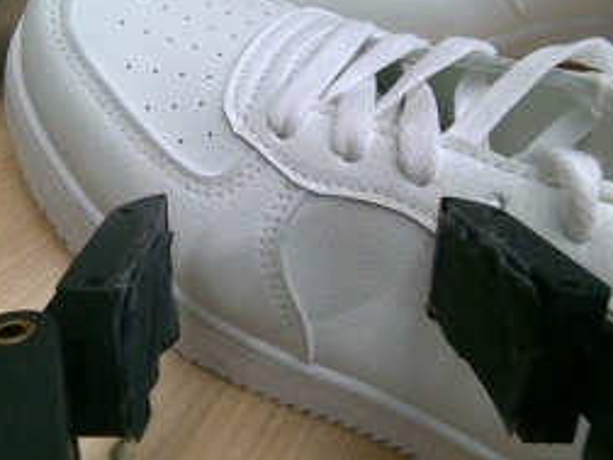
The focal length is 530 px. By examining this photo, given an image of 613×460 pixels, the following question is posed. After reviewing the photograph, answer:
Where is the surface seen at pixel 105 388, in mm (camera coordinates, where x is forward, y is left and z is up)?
(70, 28, -22)

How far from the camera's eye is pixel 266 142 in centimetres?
12.4

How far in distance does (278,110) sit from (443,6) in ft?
0.453

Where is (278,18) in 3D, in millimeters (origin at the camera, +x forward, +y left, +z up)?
(146, 8, 59)

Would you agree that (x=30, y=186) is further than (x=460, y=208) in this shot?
Yes

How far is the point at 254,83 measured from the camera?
130 millimetres

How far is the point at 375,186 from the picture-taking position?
120 millimetres

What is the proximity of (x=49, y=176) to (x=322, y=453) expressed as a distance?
114 mm

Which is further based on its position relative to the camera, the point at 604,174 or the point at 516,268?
the point at 604,174

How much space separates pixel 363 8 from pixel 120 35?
12.3cm

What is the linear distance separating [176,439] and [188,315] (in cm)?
3.7

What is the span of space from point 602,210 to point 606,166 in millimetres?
39

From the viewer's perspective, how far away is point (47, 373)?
0.058 metres

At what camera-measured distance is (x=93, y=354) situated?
2.72 inches

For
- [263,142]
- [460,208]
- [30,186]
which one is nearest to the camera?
[460,208]

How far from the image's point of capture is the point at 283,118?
0.123 metres

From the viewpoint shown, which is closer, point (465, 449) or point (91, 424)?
point (91, 424)

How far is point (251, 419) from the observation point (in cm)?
15.6

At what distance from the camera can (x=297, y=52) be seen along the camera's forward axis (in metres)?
0.136

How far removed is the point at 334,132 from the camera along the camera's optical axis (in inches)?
4.77

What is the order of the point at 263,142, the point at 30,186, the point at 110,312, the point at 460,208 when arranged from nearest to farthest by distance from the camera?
1. the point at 110,312
2. the point at 460,208
3. the point at 263,142
4. the point at 30,186

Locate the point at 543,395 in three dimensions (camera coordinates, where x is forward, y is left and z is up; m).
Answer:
(0.077, -0.033, -0.023)
